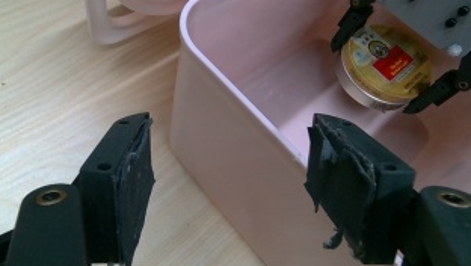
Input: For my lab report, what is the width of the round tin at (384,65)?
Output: 2.5 inches
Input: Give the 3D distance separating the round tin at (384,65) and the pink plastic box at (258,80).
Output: 3.9 inches
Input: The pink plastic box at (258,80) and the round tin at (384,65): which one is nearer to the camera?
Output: the round tin
